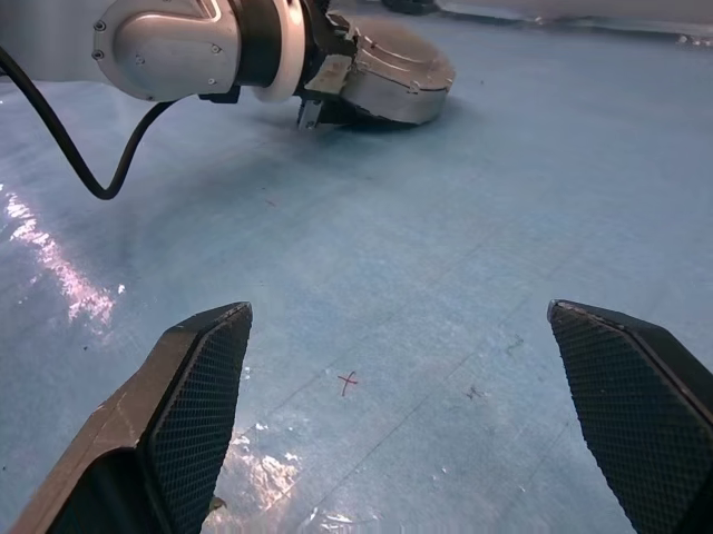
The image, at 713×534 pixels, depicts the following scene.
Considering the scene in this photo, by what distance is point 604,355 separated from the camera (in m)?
0.081

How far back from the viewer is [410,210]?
9.43 inches

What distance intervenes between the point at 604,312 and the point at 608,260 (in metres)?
0.124

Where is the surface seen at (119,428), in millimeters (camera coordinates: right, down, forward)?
(-32, 22, 60)

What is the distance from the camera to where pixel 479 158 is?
278mm

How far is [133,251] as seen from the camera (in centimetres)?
23.0

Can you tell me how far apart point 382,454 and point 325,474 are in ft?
0.061

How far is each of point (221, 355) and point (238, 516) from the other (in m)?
0.066

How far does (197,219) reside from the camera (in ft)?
0.817

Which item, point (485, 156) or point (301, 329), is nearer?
point (301, 329)

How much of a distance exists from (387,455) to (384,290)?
7.5 cm

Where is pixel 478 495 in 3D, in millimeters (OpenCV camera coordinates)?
(37, 65, 124)

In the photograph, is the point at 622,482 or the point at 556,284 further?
the point at 556,284

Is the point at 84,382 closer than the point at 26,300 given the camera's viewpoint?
Yes

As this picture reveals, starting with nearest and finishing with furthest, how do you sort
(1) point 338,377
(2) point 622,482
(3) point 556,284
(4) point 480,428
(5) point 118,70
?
1. (2) point 622,482
2. (4) point 480,428
3. (1) point 338,377
4. (3) point 556,284
5. (5) point 118,70

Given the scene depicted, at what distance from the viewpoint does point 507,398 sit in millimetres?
148

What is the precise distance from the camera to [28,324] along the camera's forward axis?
0.636 ft

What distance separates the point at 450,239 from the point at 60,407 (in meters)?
0.177

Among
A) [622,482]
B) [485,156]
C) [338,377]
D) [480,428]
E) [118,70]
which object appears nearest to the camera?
[622,482]

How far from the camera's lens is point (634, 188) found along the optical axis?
237 mm

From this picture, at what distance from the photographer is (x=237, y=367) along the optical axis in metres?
0.096

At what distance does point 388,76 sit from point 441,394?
0.724ft

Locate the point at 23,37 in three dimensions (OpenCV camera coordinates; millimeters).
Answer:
(-141, -101, 190)
